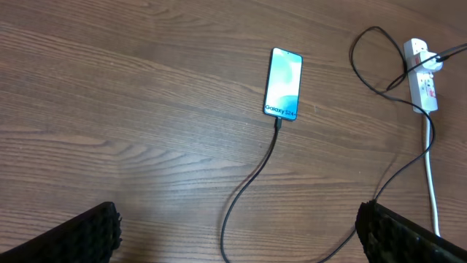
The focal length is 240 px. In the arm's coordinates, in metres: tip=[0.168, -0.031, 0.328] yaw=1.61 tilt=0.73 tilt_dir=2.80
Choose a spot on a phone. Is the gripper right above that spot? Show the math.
Phone: at (282, 92)
Going straight down, the gripper lands at: (171, 190)
Gap right in the image ≈ 0.217 m
Gap up in the image ≈ 0.203 m
Image right, in the arm's axes = (cos(yaw), sin(yaw)) = (cos(1.61), sin(1.61)) = (-0.039, 0.999)
Image up, in the arm's axes = (-sin(yaw), cos(yaw)) = (-0.999, -0.039)
Move = gap right · image right + gap up · image up = 0.217 · (-0.039, 0.999) + 0.203 · (-0.999, -0.039) = (-0.211, 0.209) m
New position = tip + move = (0.168, -0.031) + (-0.211, 0.209) = (-0.043, 0.178) m
Distance to move = √((-0.211)² + 0.209²) = 0.297 m
Lined up (within 0.02 m)? 0.297 ≥ 0.02, so no
